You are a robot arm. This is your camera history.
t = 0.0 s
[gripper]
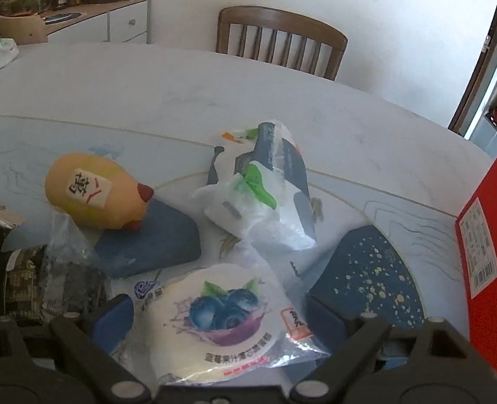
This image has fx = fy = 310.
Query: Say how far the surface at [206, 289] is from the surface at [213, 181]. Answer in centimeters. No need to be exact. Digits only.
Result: 12
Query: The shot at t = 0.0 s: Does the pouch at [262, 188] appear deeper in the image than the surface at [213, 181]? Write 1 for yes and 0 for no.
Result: 0
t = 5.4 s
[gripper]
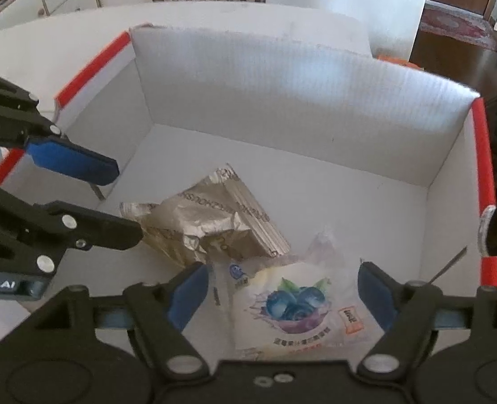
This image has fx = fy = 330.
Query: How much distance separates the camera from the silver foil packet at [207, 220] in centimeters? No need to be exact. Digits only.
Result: 21
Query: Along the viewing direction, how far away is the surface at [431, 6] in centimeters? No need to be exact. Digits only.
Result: 200
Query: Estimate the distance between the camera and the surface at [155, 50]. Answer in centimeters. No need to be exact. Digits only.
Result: 25
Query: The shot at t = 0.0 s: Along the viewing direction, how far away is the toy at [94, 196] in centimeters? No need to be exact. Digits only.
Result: 17
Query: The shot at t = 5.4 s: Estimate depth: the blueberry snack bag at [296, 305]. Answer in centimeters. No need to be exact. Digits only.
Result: 17
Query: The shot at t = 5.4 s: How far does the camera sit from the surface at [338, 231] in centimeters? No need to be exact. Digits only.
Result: 25
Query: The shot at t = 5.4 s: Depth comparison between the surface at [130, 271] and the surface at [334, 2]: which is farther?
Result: surface at [334, 2]
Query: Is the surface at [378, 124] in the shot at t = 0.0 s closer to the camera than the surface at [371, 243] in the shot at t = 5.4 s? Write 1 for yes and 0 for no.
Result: 0
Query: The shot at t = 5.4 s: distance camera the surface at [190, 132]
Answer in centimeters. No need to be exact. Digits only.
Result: 31
